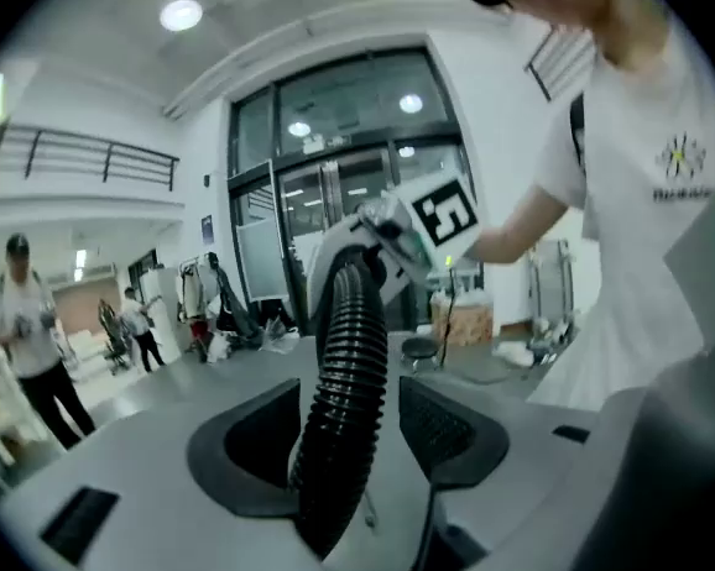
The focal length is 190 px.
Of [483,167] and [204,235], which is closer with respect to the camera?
[483,167]

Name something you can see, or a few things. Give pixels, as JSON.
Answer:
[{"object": "hose", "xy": [345, 372]}]

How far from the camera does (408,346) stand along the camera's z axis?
5.989 ft

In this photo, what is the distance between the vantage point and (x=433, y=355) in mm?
1636

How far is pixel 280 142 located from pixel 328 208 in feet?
5.12

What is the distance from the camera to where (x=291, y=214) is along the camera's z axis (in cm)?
261.0

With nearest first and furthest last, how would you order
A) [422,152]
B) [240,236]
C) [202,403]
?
[202,403]
[422,152]
[240,236]

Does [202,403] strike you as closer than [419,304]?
Yes

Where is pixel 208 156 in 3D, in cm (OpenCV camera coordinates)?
(-256.5, -226.6, 235.3)

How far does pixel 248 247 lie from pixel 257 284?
655 mm

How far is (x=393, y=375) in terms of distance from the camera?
66.73 inches

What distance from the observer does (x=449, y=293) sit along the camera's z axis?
2.25 metres

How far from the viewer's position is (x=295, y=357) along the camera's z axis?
2268mm

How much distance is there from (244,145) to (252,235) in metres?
1.80

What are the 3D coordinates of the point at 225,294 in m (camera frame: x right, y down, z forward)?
(-1.989, 0.134, 2.489)

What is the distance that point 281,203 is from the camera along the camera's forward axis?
8.488 ft

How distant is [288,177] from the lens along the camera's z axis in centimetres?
249.4

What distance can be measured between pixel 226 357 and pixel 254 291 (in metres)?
1.19
